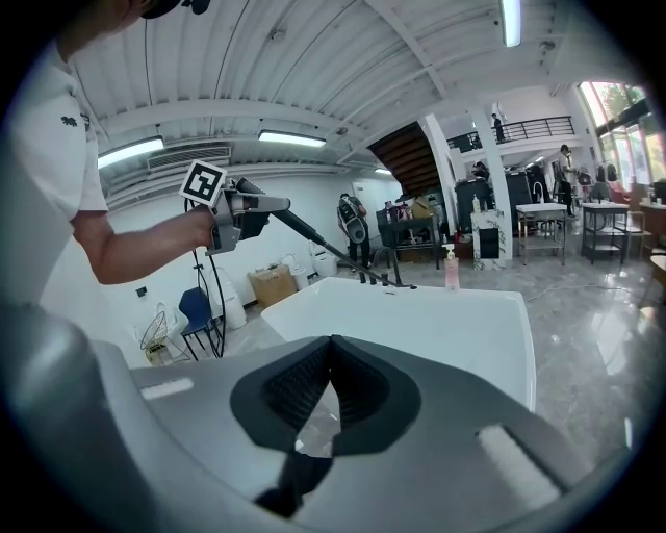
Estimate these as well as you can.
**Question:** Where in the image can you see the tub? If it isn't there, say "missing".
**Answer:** (416, 323)

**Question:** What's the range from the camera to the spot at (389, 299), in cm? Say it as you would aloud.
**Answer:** Ninety-three centimetres

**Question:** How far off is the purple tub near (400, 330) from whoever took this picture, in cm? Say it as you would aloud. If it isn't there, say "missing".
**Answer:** missing

